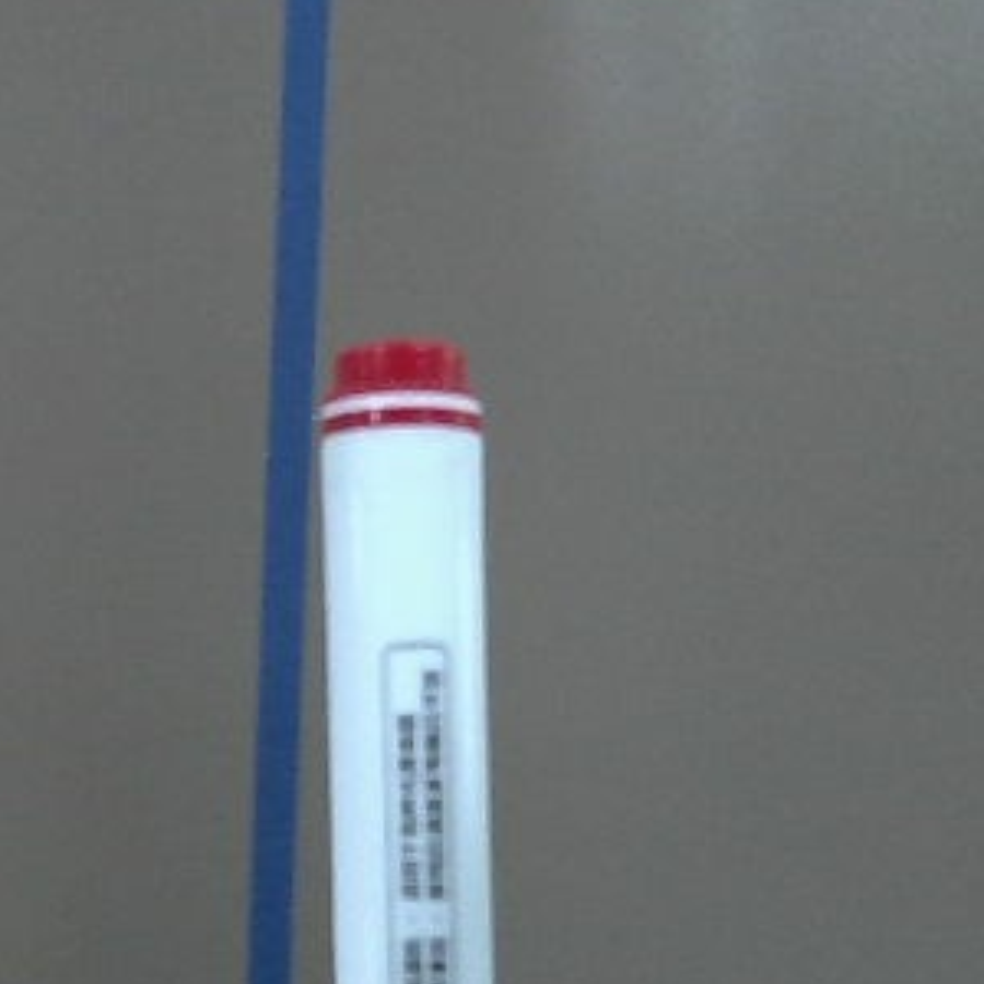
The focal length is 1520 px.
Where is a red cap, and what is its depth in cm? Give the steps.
Pixel: (382, 375)
Edges: (331, 386), (466, 383)
Apparent size = √((466 − 331)² + (386 − 383)²) = 135 px
Real size ≈ 1.2 cm
Depth = focal length × real size ÷ apparent size = 1520 × 1.2 ÷ 135 = 13.5 cm
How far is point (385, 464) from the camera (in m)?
0.14
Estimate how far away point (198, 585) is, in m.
0.35
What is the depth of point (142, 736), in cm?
34.6
